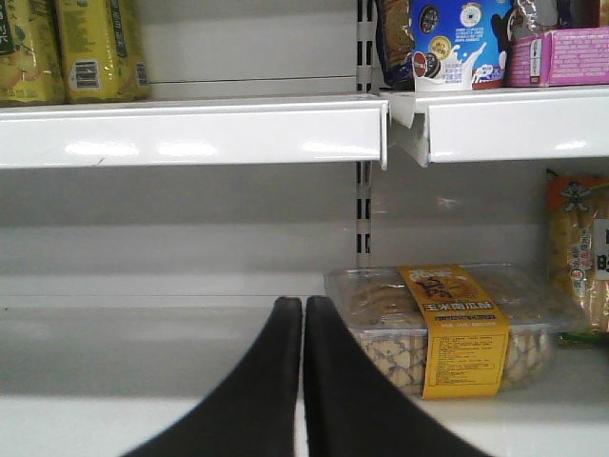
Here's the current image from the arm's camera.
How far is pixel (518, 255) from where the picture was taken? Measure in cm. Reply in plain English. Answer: The estimated depth of pixel (518, 255) from the camera is 61.9 cm.
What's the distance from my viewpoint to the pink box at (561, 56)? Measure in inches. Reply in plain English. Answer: The pink box at (561, 56) is at a depth of 11.9 in.
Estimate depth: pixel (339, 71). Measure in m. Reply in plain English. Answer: In this image, the depth of pixel (339, 71) is roughly 0.577 m.
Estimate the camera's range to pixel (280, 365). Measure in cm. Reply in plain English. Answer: Measured from the camera, pixel (280, 365) is 8.4 cm away.
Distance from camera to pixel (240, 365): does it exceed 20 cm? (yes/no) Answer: No.
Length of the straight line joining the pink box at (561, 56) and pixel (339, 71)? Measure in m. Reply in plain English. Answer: The pink box at (561, 56) and pixel (339, 71) are 0.310 m apart.
